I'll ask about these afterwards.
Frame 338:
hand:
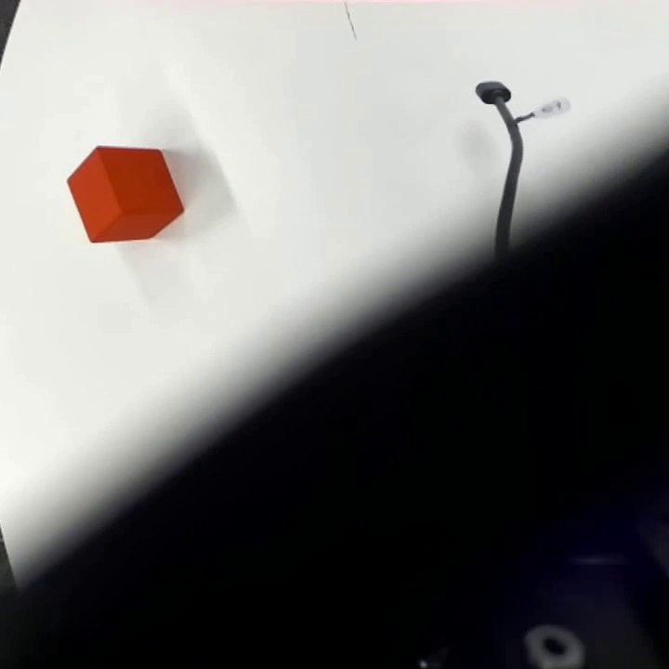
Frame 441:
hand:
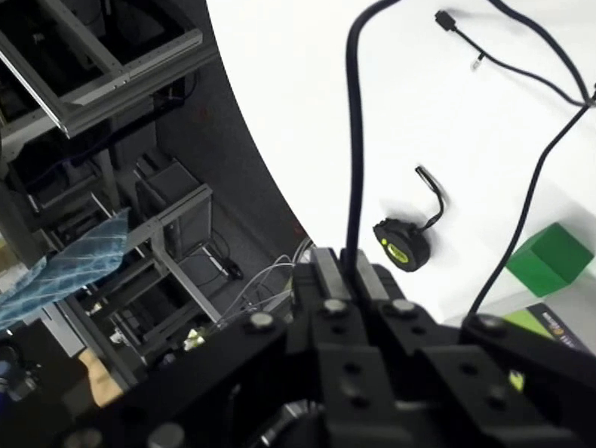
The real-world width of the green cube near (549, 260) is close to 72 millimetres.
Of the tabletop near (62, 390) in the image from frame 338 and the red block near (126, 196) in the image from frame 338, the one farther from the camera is the tabletop.
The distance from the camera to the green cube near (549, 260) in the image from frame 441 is 573 millimetres.
